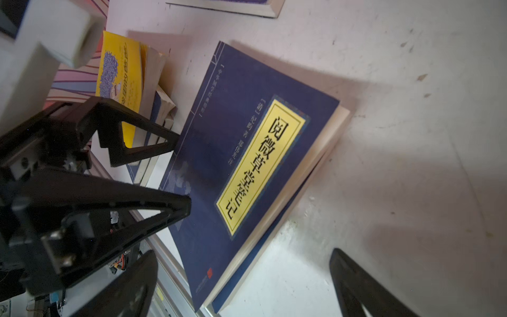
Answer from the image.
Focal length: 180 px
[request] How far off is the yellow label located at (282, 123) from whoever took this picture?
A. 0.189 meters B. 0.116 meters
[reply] B
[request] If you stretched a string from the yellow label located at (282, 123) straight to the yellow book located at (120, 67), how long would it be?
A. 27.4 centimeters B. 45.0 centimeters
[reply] A
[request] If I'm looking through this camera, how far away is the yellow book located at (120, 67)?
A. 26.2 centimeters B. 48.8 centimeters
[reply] A
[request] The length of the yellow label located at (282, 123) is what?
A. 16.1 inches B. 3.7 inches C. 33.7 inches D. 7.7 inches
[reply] B
